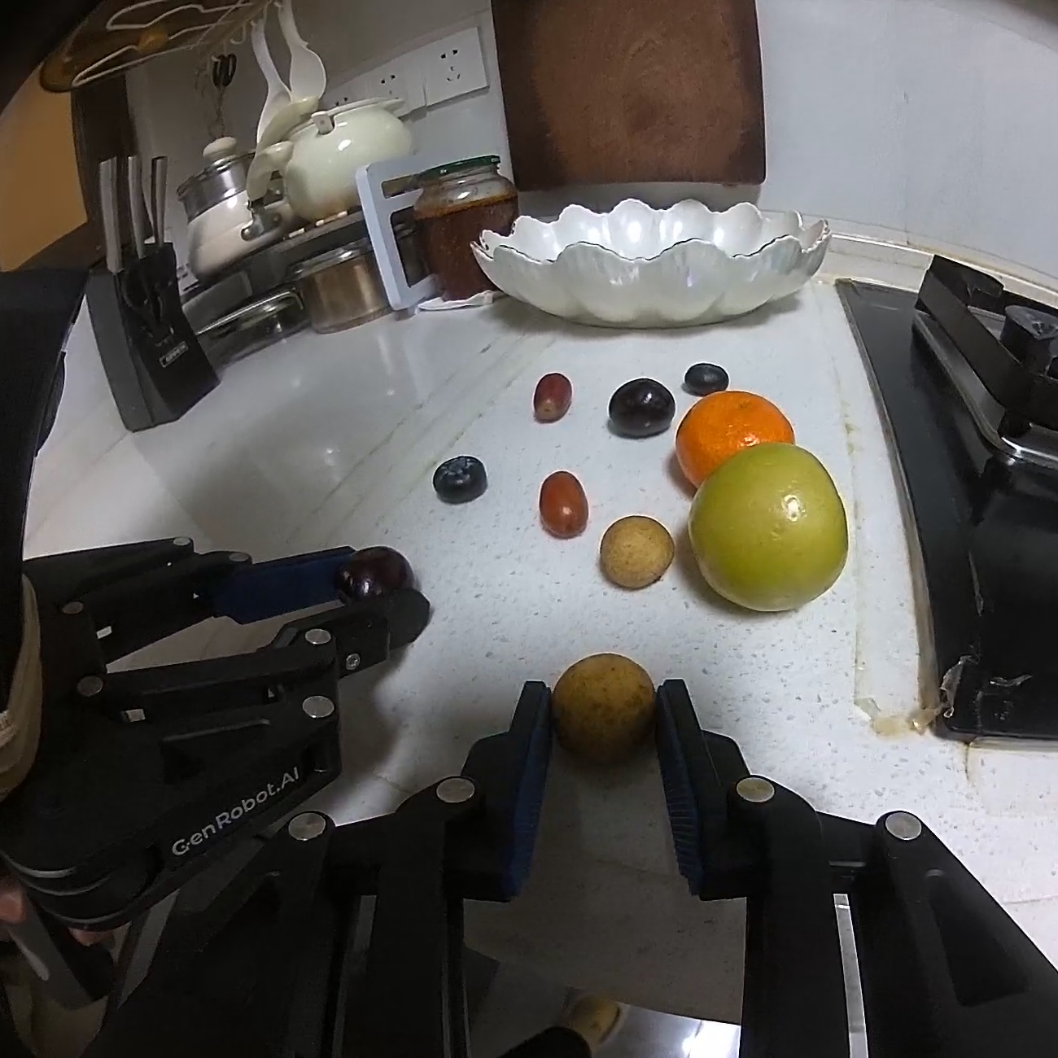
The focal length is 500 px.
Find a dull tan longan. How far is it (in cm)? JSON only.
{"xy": [603, 706], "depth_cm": 10.8}
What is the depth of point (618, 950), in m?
0.09
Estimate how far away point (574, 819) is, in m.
0.11
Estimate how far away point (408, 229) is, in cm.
39.4
